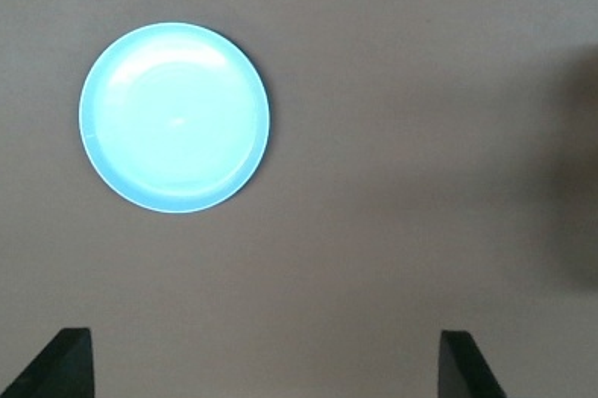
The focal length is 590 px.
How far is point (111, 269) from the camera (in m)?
0.611
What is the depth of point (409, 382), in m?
0.624
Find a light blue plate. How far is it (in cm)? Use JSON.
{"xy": [173, 113], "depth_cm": 58.4}
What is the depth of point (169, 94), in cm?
58.2
